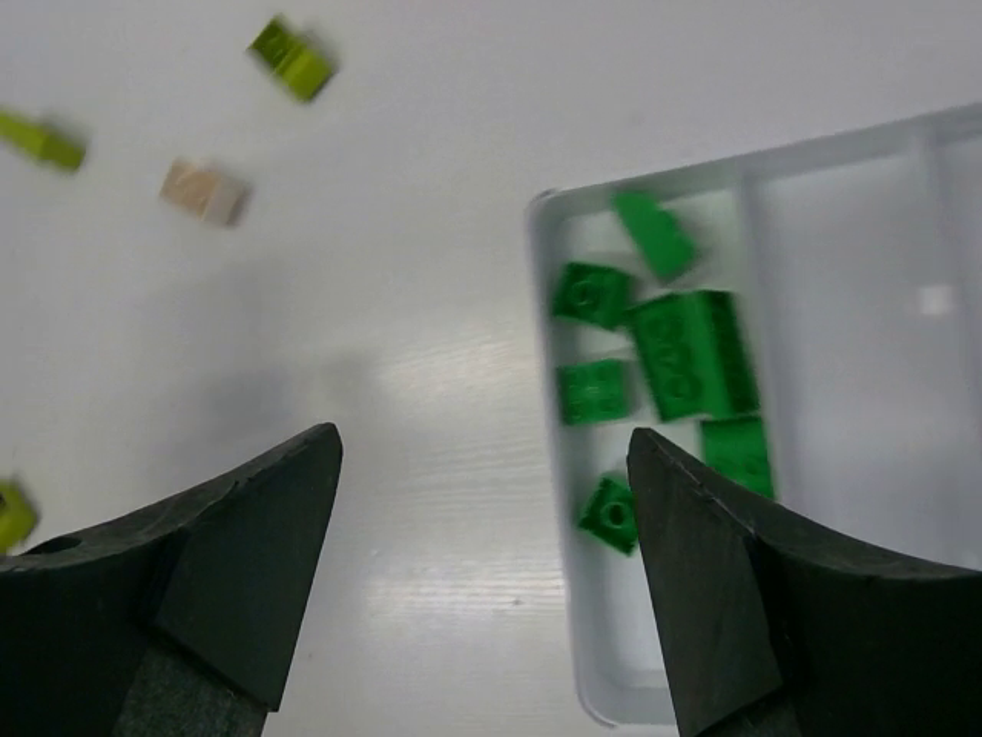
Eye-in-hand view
Input: Determine the axial distance between the fingertips and the small dark green lego @ (591, 387).
(1) 200mm
(2) 108mm
Output: 2
Input: Determine if the white tray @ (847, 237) is positioned left of the end effector.
(1) No
(2) Yes
Output: 1
Input: Tell me which way, left or right, the TCP should go for the small dark green lego @ (591, 387).
(1) left
(2) right
Output: 2
Input: How far must I push the gripper forward so the fingertips line up with the white tray?
(1) 160mm
(2) 345mm
Output: 1
